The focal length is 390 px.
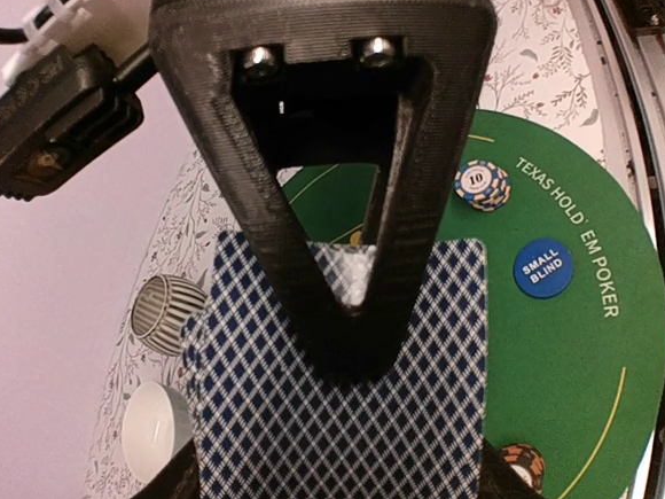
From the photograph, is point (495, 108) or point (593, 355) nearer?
point (593, 355)

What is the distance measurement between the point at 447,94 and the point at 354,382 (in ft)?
0.177

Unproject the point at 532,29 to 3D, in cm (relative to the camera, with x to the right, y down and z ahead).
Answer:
(23.8, -26.2, 37.3)

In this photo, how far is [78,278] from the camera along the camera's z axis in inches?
22.25

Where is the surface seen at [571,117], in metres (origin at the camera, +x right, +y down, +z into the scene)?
(0.224, -0.123, 0.306)

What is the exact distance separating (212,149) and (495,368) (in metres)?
0.268

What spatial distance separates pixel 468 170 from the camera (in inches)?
12.60

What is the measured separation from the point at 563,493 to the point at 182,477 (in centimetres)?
25.5

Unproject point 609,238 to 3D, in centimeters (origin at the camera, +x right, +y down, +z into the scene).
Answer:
(21.1, -0.8, 24.7)

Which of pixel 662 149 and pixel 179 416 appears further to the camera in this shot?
pixel 179 416

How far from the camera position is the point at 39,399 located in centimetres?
48.6

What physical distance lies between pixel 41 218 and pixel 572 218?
706 millimetres

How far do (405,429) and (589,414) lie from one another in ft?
0.749

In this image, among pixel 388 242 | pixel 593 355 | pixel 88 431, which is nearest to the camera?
pixel 388 242

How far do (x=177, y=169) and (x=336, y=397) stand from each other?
29.48 inches

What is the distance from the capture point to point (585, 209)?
0.876 feet

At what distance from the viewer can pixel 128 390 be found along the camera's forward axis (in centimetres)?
53.0

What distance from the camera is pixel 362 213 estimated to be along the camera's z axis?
0.402 metres

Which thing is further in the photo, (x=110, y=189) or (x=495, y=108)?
(x=110, y=189)

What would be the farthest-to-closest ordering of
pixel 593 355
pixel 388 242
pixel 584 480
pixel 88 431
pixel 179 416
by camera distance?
pixel 88 431 → pixel 179 416 → pixel 593 355 → pixel 584 480 → pixel 388 242

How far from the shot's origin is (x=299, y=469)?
67mm

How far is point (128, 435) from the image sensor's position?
39.1cm

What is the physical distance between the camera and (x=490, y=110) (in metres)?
0.362
